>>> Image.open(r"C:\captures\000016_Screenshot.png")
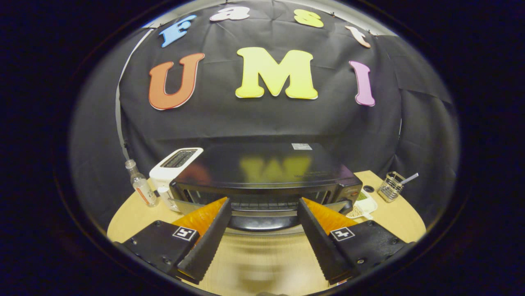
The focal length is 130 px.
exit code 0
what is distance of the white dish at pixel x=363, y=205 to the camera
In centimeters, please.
about 30.1 cm
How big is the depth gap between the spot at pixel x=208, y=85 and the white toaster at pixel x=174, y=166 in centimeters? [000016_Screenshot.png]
about 16.9 cm
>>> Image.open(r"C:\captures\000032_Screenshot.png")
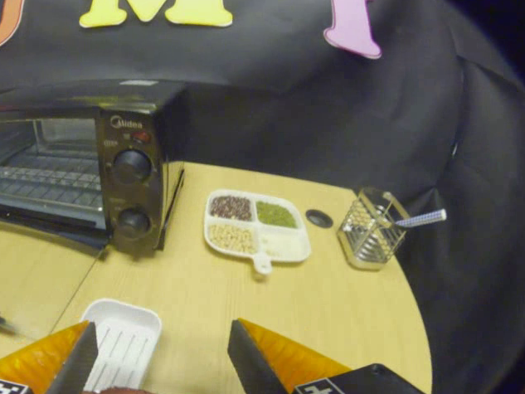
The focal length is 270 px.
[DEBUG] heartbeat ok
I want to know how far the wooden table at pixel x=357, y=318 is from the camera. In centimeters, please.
about 30.4 cm
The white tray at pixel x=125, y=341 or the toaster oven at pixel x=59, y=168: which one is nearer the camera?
the white tray
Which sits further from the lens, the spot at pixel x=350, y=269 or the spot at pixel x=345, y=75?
the spot at pixel x=345, y=75
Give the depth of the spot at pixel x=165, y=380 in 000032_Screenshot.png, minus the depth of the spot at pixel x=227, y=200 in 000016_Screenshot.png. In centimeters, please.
2.7 cm
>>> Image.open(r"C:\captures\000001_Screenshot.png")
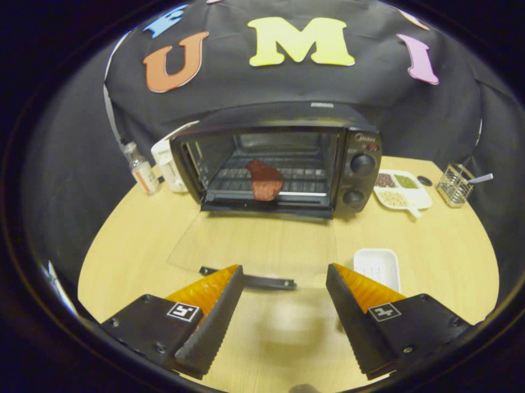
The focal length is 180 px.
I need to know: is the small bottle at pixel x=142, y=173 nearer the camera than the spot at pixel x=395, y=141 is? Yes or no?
yes
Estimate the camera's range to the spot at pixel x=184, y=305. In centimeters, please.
about 7.3 cm
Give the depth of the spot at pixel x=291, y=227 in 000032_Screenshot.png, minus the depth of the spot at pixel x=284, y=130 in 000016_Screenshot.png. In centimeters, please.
-13.6 cm
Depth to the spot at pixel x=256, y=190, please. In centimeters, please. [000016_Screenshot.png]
about 17.1 cm
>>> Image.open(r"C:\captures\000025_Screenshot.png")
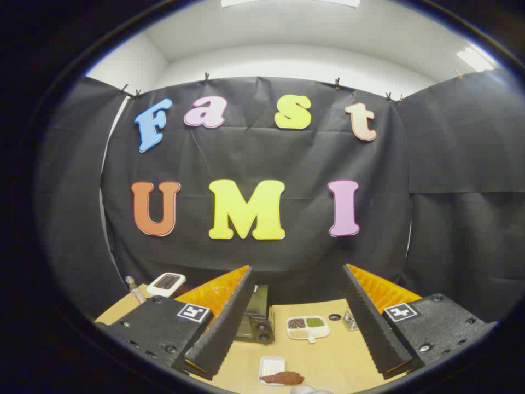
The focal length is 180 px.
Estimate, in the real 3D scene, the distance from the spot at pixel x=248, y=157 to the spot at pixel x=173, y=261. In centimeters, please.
about 70.0 cm
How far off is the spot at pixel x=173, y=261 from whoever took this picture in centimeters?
about 75.1 cm
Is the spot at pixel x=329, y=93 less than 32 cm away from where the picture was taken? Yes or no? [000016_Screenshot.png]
no
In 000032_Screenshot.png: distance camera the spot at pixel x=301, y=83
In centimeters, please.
about 58.8 cm
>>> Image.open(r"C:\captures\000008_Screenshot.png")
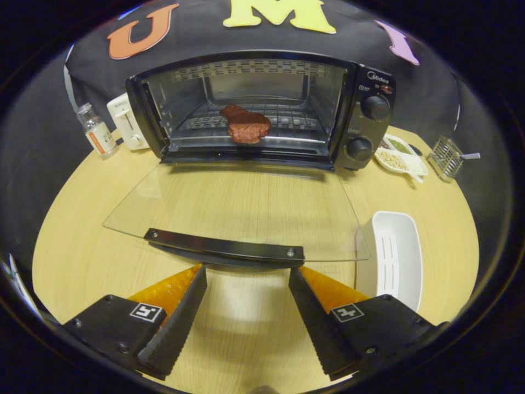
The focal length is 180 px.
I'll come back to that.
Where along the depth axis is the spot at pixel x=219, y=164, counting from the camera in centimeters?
about 28.3 cm
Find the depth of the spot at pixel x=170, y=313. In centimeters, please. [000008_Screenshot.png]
about 6.5 cm
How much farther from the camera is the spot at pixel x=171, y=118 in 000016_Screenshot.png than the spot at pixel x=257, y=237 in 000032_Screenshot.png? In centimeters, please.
10.1 cm
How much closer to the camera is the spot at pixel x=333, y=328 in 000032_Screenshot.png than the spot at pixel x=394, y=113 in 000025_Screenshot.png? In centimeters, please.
42.9 cm
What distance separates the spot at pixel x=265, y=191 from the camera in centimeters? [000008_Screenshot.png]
about 24.4 cm
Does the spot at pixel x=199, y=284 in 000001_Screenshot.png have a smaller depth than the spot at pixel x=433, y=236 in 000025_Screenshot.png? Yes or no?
yes
